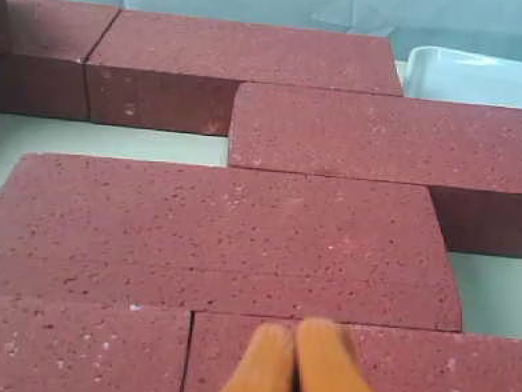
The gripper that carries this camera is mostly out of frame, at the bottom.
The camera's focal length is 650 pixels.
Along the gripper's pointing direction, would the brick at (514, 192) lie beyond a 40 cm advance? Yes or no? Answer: No
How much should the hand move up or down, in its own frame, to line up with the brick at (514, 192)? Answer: Down: 6.5 cm
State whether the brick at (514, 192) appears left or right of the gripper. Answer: Right
